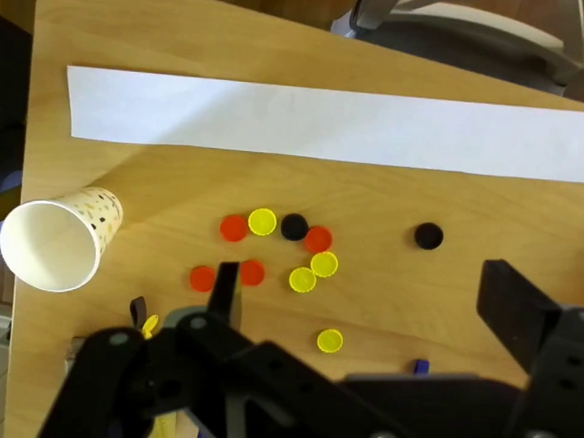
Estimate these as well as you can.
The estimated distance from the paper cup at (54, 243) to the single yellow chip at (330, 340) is 33.8 centimetres.
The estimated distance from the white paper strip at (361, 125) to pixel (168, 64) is 21.2 centimetres.
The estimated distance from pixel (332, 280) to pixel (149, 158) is 25.7 centimetres.
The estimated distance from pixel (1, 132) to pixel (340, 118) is 111.5 centimetres.
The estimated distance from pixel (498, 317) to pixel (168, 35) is 41.8 centimetres.
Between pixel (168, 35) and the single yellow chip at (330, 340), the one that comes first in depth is pixel (168, 35).
